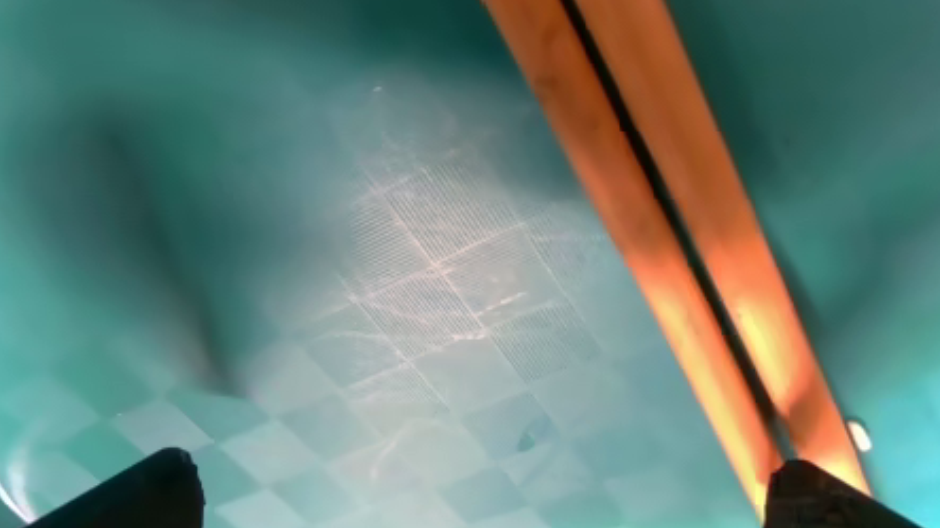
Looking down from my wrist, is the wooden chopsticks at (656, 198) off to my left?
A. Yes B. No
B
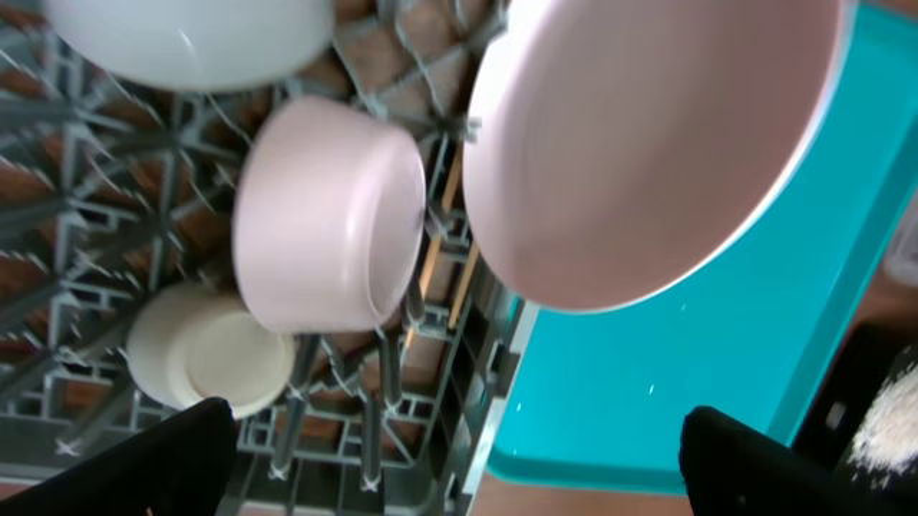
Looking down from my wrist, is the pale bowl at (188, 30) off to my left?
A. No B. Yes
B
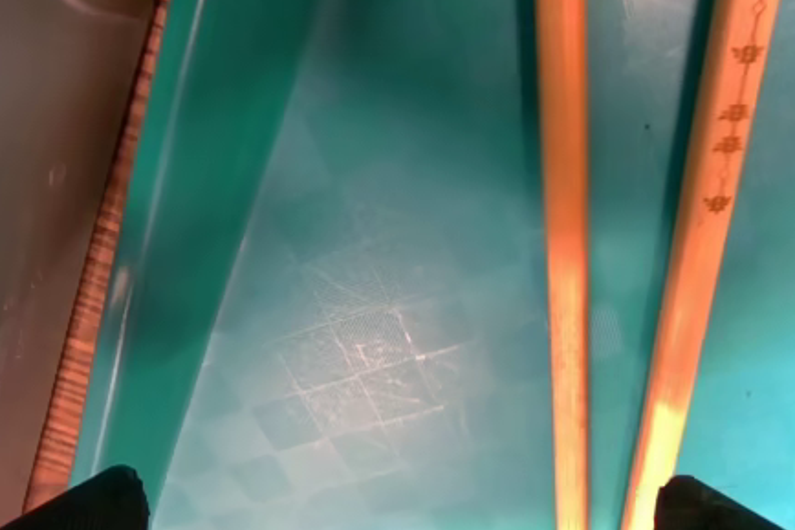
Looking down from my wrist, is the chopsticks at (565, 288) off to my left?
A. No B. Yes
A
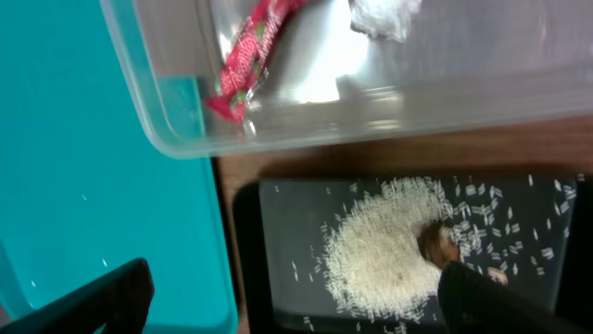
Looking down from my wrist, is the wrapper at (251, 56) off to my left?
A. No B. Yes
B
